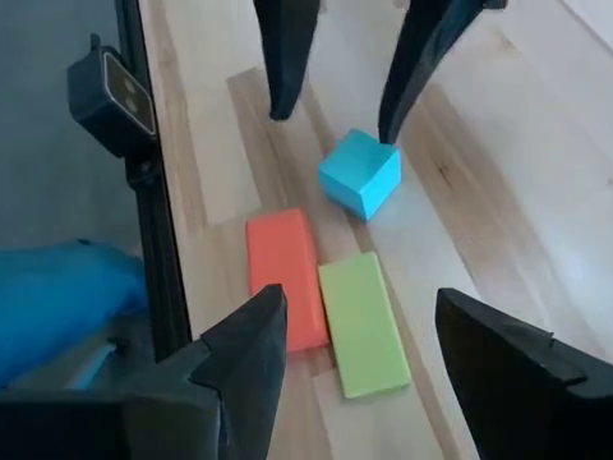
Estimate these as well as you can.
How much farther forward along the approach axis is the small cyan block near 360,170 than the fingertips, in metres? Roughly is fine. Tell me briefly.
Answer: 0.10 m in the pointing direction.
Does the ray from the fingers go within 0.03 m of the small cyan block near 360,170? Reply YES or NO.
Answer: YES
